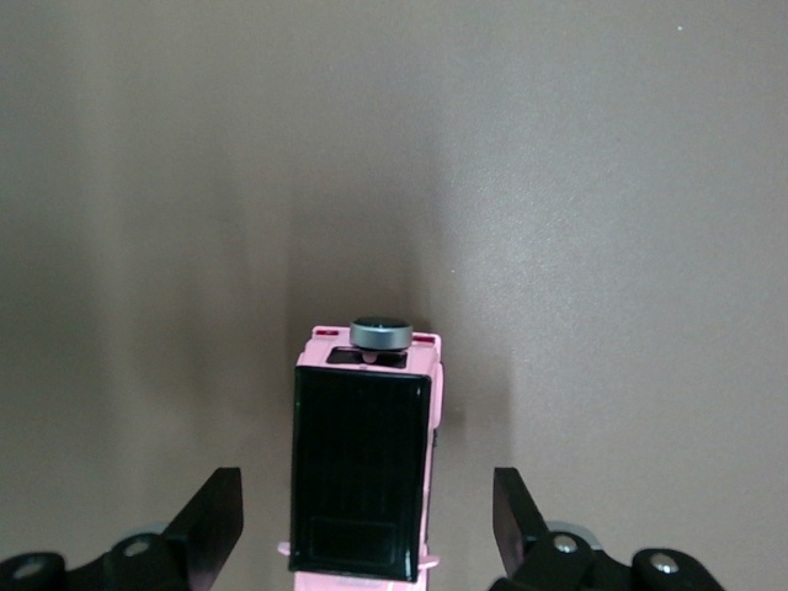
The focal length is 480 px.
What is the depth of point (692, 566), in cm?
9.7
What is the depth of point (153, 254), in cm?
19.4
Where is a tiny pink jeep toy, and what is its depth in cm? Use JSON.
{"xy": [367, 376], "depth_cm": 14.4}
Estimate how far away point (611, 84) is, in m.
0.177
